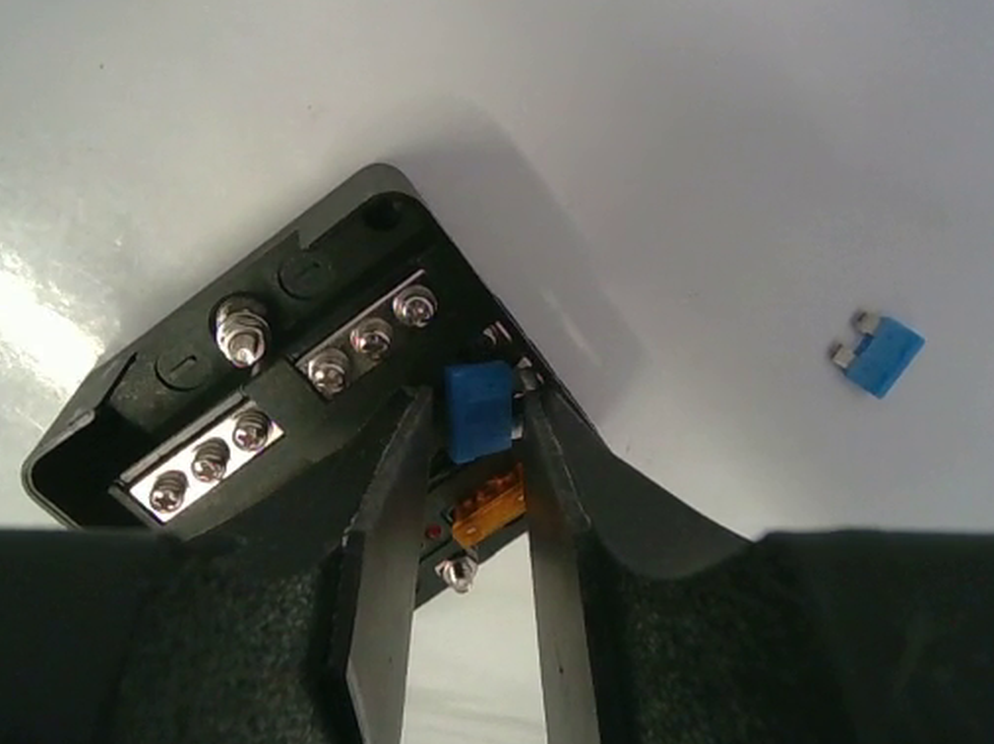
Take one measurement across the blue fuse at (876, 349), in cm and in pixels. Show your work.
Actual size ≈ 1.8 cm
Opposite edges: (855, 382), (895, 321)
Apparent size = √((895 − 855)² + (382 − 321)²) = 73 px
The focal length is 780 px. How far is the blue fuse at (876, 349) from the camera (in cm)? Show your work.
Distance = focal length × actual size ÷ apparent size = 780 × 1.8 ÷ 73 = 19.2 cm
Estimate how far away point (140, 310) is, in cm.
15.8
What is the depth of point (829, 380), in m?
0.198
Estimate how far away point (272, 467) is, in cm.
14.6
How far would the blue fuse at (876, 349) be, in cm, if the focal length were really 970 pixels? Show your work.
Distance = focal length × actual size ÷ apparent size = 970 × 1.8 ÷ 73 = 23.9 cm
